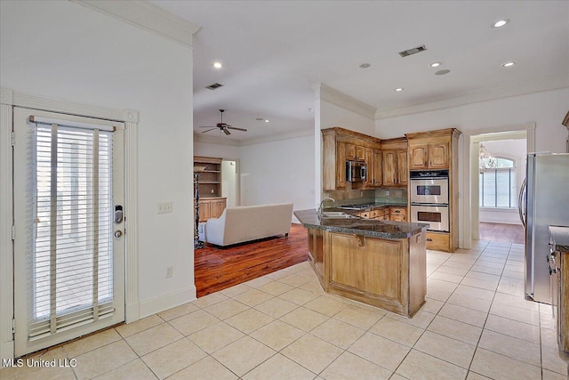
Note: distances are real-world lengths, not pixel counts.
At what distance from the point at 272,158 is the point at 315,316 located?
300 inches

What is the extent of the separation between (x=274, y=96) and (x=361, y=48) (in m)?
2.33

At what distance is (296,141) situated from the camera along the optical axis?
9.40 meters

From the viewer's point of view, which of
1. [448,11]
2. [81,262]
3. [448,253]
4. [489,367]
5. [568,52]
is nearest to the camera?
[489,367]

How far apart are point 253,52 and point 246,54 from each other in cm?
13

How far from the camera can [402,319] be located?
2.82m

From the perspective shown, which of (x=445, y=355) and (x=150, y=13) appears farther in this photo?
(x=150, y=13)

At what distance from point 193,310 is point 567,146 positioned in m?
6.13

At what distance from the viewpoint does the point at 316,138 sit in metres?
5.29

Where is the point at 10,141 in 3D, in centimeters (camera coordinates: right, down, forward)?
(-211, -37, 218)

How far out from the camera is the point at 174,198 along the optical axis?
314 cm

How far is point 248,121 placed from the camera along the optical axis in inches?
313

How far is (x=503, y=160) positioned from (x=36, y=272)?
1176 centimetres

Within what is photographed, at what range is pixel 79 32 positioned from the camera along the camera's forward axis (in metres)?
2.49

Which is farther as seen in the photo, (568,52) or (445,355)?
(568,52)

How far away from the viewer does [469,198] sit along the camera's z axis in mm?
5699

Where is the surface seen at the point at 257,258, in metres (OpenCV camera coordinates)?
(-0.49, 1.24, 5.13)

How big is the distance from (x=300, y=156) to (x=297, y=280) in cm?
586

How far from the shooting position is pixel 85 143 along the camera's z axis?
252 centimetres

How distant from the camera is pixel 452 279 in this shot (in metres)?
3.94

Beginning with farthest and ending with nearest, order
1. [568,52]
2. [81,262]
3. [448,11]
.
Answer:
1. [568,52]
2. [448,11]
3. [81,262]

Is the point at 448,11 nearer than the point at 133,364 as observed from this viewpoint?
No

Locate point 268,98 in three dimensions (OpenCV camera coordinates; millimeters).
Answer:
(-323, -1899, 5871)
